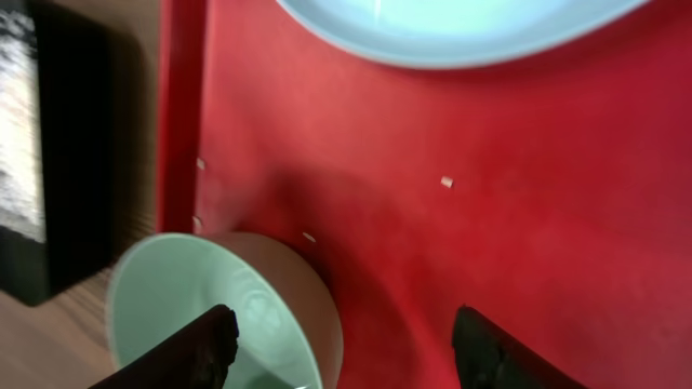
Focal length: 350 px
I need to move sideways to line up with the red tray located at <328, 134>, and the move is 0.3 inches left.
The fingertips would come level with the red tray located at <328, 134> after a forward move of 3.3 inches.
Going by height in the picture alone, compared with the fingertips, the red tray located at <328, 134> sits higher.
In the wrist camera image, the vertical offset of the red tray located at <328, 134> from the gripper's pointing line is 1.2 inches up.
